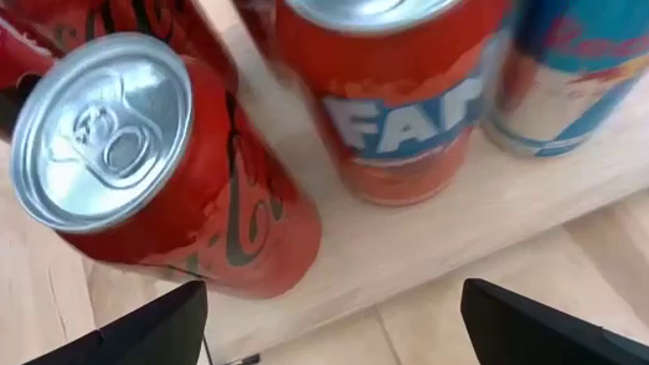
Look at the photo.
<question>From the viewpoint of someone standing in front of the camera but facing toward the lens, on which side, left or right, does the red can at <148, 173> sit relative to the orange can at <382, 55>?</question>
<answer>right</answer>
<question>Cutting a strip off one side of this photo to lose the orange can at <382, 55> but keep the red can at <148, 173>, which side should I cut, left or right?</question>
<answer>right</answer>
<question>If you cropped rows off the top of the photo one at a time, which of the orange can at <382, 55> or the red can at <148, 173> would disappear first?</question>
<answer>the orange can</answer>
